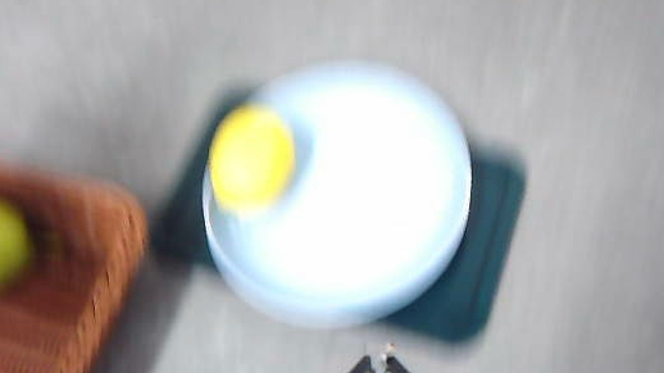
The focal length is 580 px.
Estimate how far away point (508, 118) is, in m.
0.48
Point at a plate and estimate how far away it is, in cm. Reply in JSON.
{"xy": [354, 210], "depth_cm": 44.1}
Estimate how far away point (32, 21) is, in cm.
56.6
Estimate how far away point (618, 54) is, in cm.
49.6
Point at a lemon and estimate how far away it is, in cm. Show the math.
Location: (253, 159)
Edge pixels: (210, 163), (295, 152)
Size in pixels = √((295 - 210)² + (163 - 152)²) = 86 px
True size ≈ 6.2 cm
Distance = focal length · true size / size in pixels = 580 · 6.2 / 86 = 41.8 cm
